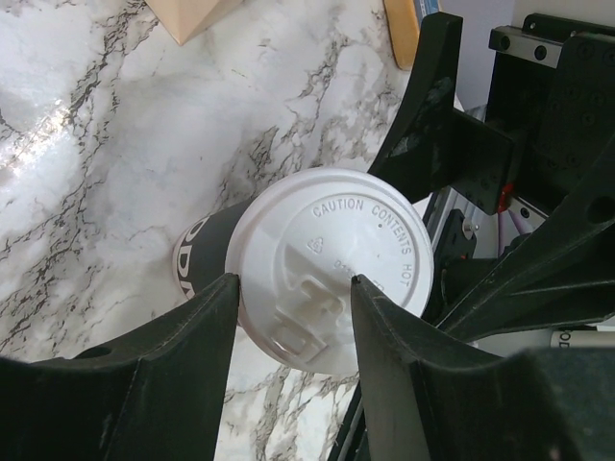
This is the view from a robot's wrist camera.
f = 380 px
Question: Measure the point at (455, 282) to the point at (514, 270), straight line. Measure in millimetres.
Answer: Straight line: 303mm.

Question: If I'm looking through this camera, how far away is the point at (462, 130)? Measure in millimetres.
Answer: 212mm.

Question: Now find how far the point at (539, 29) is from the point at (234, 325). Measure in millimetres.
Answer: Approximately 178mm.

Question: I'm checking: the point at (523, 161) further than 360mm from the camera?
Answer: No.

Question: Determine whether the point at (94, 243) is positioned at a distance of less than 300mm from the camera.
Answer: Yes.

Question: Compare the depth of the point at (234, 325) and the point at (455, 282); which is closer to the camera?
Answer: The point at (234, 325) is in front.

